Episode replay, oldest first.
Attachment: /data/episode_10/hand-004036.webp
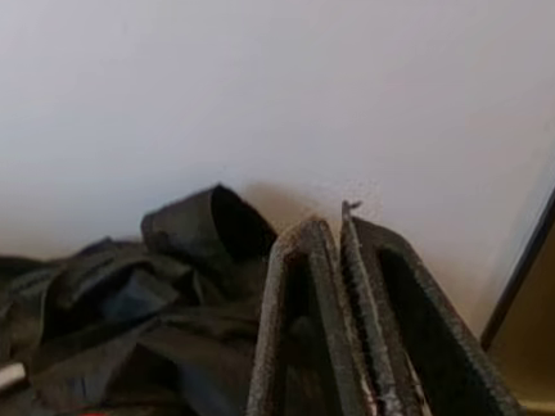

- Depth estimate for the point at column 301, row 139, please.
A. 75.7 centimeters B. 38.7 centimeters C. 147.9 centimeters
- A
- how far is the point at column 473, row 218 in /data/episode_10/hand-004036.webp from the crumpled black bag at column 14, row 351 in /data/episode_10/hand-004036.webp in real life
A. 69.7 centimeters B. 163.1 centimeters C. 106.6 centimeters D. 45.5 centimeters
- D
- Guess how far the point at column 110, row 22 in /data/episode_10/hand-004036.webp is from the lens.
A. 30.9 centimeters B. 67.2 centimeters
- B
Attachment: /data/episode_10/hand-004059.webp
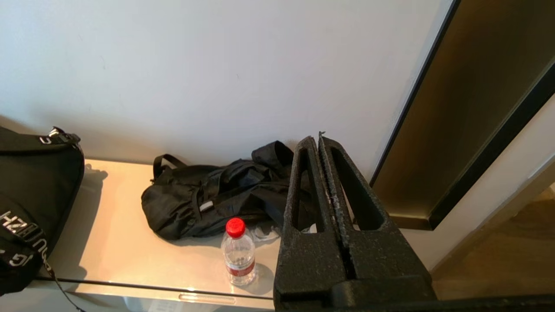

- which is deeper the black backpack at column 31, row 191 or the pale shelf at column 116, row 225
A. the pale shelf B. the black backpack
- A
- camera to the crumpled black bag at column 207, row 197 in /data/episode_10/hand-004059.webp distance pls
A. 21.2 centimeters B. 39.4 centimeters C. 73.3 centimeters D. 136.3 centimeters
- C
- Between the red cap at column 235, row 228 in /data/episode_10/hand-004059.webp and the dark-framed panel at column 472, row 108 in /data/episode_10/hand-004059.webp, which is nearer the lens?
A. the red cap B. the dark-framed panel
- A
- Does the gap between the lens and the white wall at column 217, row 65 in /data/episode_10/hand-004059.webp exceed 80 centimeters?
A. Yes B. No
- B
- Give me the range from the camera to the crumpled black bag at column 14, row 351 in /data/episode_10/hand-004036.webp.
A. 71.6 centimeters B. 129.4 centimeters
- A
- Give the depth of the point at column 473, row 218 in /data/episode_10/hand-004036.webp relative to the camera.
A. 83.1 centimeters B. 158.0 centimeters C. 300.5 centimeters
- A
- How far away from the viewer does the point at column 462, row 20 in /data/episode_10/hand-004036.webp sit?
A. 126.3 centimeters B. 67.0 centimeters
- B
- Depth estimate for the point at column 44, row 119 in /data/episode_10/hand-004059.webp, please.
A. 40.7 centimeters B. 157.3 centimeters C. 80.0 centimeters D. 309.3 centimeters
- C
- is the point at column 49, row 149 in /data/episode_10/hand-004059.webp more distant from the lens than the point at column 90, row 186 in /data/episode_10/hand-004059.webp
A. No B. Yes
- A
